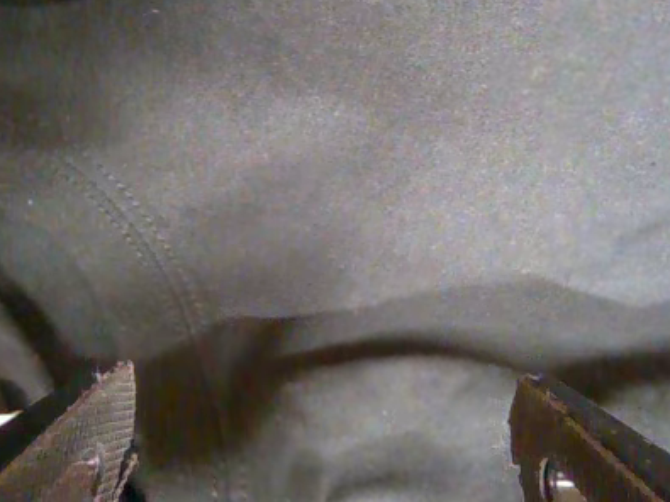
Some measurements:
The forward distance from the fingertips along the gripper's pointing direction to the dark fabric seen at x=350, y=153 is 8.0 cm.
